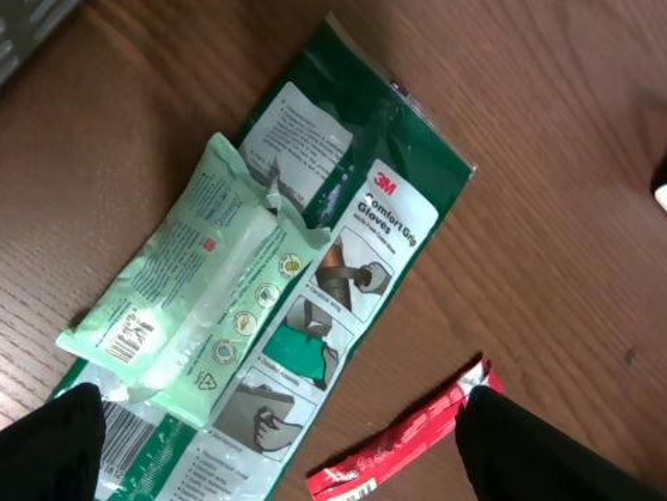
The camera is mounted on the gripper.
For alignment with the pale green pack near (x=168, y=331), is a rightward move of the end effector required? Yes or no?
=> no
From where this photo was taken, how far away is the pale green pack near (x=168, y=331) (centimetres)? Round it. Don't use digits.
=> twenty-two centimetres
